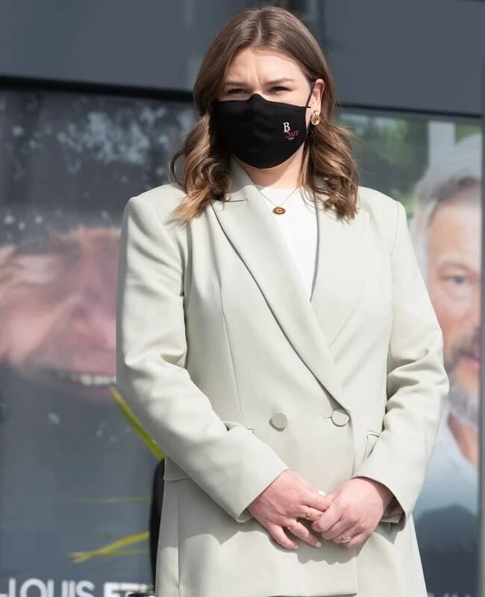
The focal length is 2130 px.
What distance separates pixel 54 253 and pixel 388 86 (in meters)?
1.83

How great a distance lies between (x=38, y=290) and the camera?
9784mm

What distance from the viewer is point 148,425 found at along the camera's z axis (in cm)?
449

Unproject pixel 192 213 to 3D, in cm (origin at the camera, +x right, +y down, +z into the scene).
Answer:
(-11, -19, 477)

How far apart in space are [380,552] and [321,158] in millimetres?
1062

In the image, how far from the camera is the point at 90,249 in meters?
9.93

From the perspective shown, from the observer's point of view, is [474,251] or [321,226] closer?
[321,226]

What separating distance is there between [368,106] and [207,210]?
5.56m

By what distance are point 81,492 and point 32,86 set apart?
74.6 inches

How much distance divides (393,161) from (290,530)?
6232mm

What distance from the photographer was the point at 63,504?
972 centimetres

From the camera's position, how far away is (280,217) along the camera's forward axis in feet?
16.0

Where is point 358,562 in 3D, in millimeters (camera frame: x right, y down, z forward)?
(243, 553, 4472)

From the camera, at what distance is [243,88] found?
483 centimetres

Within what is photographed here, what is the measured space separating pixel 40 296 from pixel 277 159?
16.3 ft

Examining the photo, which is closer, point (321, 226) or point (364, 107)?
point (321, 226)

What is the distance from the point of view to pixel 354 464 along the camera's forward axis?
4514mm

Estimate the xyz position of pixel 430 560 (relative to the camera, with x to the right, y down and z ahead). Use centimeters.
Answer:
(91, 127, 1031)

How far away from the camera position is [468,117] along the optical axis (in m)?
10.5

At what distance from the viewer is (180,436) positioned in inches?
171

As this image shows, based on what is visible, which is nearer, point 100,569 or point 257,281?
point 257,281
